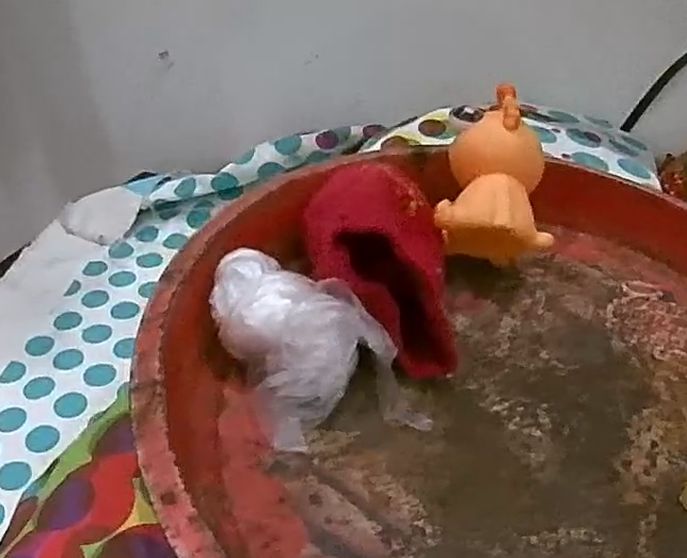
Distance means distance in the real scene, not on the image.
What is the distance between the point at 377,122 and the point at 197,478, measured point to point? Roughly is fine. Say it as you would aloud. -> forty-five centimetres
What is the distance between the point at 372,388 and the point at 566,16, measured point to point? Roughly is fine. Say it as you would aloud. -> thirty-seven centimetres
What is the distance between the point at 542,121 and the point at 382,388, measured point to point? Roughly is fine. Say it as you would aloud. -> twenty-nine centimetres
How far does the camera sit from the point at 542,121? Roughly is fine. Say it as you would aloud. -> forty-four centimetres
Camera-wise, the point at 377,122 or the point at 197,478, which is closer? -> the point at 197,478
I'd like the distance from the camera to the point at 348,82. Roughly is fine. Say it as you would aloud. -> fifty-eight centimetres
